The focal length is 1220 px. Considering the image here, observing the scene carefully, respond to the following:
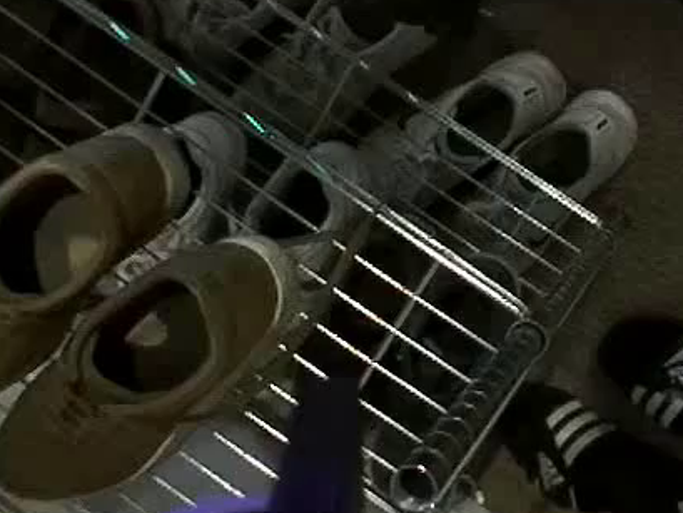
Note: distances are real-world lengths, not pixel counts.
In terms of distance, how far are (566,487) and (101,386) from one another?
0.731 metres

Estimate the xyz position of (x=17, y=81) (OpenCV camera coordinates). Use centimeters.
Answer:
(-28.7, -15.6, 114.5)

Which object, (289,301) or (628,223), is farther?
(628,223)

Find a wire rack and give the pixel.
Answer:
(465, 263)

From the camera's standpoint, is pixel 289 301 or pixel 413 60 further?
pixel 413 60

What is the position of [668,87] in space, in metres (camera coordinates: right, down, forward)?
(0.371, -0.191, 1.364)

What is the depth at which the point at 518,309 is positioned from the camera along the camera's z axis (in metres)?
1.111

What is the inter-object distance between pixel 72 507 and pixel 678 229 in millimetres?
739

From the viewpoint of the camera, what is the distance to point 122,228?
87.8cm

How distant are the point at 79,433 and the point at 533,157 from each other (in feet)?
2.078

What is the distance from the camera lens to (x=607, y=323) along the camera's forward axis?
1442mm

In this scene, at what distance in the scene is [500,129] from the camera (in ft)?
4.279

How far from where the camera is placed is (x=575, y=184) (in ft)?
4.287

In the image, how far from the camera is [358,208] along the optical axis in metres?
1.129

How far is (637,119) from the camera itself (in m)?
1.382

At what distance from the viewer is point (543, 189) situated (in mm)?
1279

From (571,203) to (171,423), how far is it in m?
0.579
